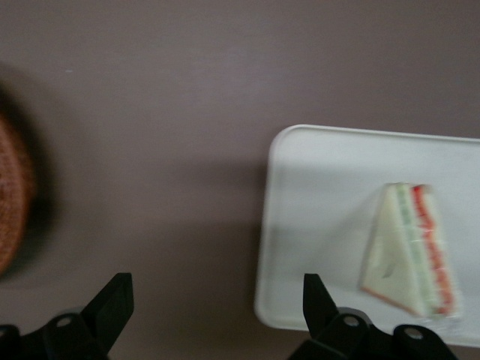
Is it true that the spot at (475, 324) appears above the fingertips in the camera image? no
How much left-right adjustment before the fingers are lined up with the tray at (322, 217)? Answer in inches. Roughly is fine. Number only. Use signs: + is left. -4
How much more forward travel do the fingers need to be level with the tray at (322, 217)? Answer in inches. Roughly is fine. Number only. 8
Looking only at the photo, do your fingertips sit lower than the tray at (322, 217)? yes
